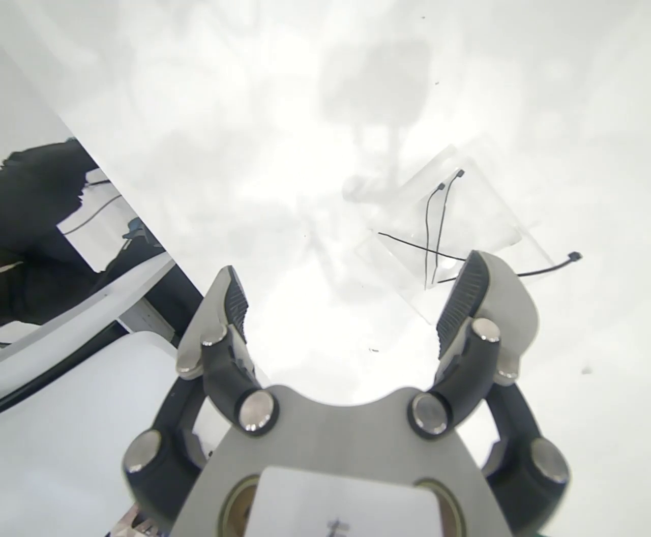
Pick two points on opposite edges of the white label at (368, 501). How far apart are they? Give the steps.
Real size ≈ 3.5 cm
Opposite edges: (254, 501), (437, 501)
Apparent size = 437 − 254 = 183 px
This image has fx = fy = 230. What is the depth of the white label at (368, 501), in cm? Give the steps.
Distance = focal length × real size ÷ apparent size = 230 × 3.5 ÷ 183 = 4.4 cm
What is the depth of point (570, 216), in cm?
16.0
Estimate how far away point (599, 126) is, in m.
0.14
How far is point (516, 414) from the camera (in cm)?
6.8
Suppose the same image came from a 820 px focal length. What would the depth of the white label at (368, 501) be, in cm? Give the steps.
Distance = focal length × real size ÷ apparent size = 820 × 3.5 ÷ 183 = 15.7 cm
